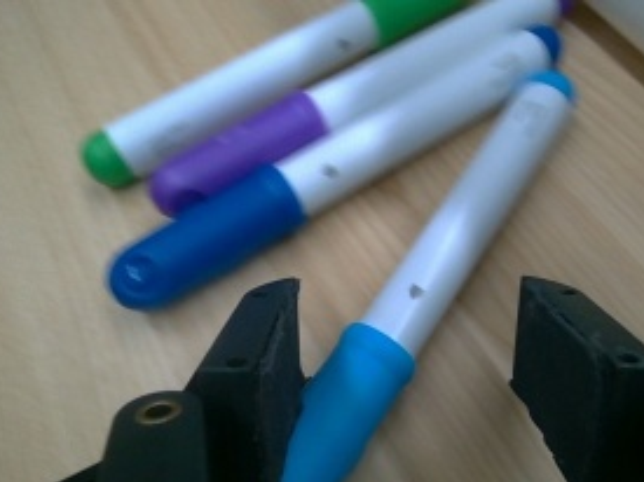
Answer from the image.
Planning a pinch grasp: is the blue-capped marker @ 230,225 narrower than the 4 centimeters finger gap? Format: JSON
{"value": true}

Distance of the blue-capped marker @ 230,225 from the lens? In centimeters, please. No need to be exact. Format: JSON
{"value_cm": 12}

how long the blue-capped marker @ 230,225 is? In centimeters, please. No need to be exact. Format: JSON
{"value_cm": 13}

